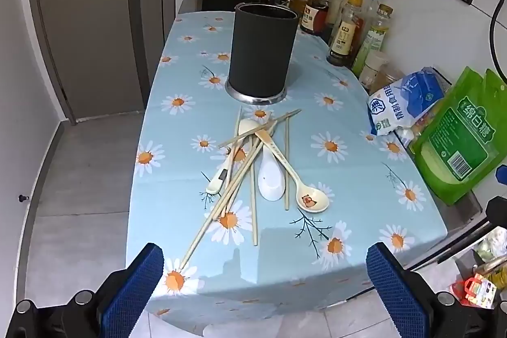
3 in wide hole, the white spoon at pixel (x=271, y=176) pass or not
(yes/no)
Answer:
yes
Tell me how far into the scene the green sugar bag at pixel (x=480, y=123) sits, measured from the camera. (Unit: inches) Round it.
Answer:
11 in
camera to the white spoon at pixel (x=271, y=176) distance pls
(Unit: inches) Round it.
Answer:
13 in
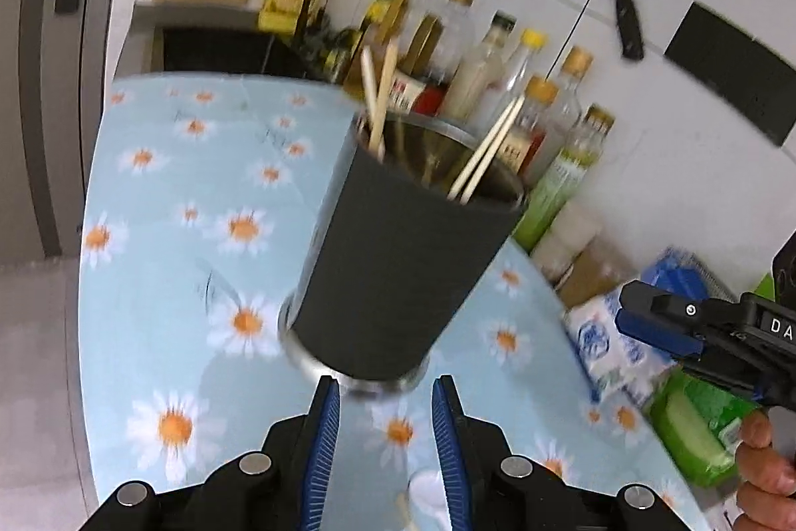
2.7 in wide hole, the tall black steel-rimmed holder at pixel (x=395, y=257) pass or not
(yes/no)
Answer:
no
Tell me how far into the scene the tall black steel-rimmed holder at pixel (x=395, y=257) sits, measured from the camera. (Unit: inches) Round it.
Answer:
8 in
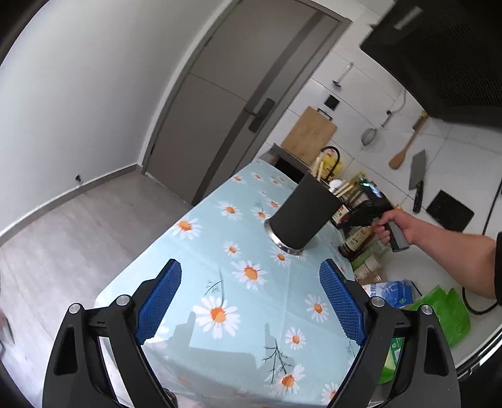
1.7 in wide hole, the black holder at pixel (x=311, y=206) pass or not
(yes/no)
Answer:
no
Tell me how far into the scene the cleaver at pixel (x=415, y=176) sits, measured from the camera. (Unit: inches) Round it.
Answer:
21 in
